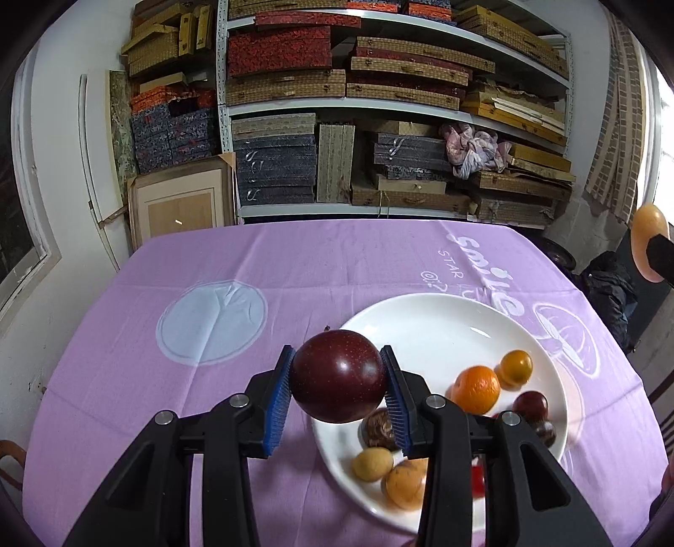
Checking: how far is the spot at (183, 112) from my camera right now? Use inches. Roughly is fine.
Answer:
40 inches
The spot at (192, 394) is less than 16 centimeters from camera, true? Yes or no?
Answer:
no
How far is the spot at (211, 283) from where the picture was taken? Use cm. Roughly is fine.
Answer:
38 centimeters
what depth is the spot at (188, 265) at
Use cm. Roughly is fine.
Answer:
42 centimeters
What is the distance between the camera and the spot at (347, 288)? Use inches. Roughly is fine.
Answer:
15 inches
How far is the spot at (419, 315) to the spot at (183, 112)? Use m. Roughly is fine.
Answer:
1.55 meters
